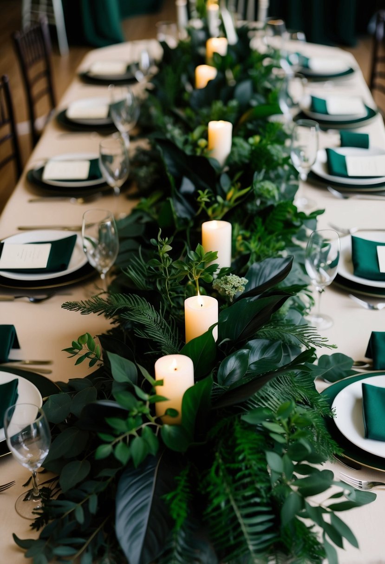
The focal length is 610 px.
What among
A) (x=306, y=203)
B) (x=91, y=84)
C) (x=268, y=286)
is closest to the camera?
(x=268, y=286)

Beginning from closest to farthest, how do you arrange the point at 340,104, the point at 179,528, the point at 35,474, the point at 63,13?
1. the point at 179,528
2. the point at 35,474
3. the point at 340,104
4. the point at 63,13

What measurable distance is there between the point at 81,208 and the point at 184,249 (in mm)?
658

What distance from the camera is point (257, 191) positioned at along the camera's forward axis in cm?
148

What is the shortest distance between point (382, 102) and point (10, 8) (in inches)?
204

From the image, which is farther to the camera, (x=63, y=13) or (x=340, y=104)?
(x=63, y=13)

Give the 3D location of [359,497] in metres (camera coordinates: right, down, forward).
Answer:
(0.23, 0.30, 0.85)

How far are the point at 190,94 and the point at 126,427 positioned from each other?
1.63 metres

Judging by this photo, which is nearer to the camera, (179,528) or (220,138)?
(179,528)

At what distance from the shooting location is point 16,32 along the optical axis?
288 centimetres

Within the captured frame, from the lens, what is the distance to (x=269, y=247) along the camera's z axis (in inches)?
55.5

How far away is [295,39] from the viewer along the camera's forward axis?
2.99 m

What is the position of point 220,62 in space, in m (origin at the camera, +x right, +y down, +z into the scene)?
(0.11, -0.84, 2.33)

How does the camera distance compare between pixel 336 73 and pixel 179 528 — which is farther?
pixel 336 73

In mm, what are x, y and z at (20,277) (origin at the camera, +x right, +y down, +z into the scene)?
(-419, -11, 1489)

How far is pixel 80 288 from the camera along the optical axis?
1491 millimetres

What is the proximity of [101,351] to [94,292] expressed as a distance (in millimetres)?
273

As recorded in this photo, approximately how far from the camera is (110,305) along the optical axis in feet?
3.59

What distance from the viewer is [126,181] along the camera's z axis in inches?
78.7

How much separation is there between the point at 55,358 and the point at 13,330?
107mm

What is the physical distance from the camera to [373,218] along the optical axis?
68.6 inches

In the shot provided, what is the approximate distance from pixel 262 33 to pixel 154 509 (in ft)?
10.3

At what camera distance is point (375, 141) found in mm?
2213
